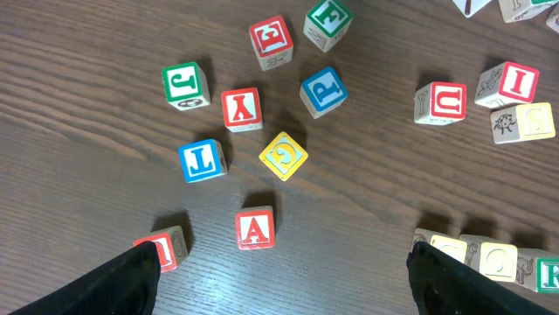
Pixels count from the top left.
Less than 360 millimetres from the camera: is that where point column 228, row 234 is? yep
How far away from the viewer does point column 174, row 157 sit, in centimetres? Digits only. 26.1
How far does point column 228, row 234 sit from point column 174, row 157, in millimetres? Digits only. 87
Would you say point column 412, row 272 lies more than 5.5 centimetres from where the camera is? yep
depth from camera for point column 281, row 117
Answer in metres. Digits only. 0.265
